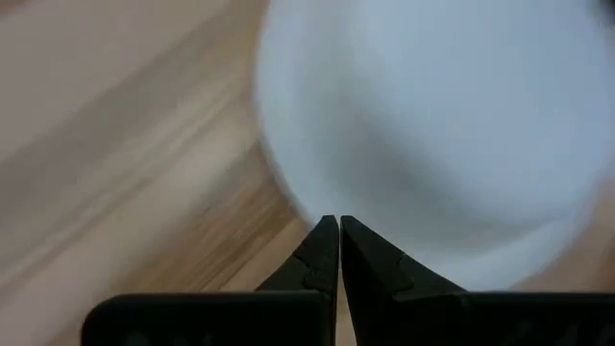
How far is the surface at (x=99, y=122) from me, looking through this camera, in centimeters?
11.9 centimeters.
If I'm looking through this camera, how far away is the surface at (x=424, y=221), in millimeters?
140 millimeters.
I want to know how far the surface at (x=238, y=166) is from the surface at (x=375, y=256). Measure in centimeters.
7.5 centimeters.
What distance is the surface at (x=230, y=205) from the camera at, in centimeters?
12.6 centimeters.
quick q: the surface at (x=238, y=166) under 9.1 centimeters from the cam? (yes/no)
No.
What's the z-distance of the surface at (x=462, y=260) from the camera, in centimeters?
14.5 centimeters.
